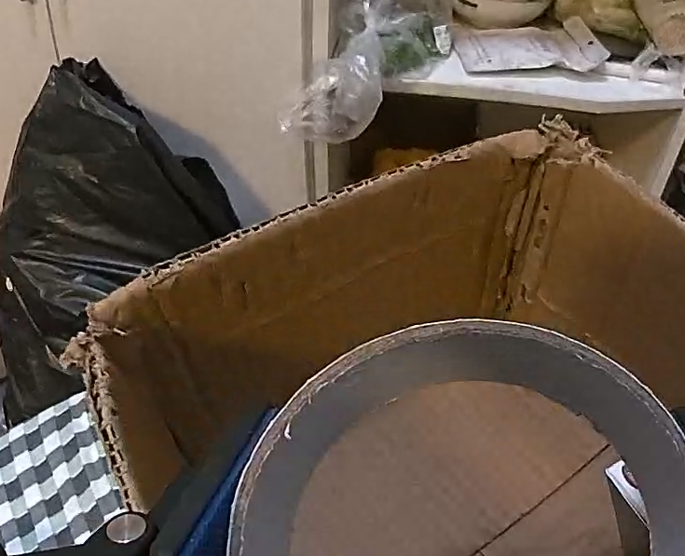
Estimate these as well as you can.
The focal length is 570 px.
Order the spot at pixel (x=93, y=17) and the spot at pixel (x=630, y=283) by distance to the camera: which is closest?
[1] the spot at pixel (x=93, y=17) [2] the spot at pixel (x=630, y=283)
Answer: 2
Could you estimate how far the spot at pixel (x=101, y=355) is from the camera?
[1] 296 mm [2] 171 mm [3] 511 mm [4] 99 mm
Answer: 2
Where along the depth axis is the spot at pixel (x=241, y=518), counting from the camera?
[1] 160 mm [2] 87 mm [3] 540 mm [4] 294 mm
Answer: 2
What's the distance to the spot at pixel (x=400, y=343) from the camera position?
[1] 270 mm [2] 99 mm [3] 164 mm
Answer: 2
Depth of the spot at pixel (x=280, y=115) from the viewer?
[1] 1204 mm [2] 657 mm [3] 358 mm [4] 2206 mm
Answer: 2
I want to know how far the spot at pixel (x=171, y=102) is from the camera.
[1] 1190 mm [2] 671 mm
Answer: 2
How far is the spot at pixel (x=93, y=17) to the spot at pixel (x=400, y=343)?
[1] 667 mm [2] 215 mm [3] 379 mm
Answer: 1
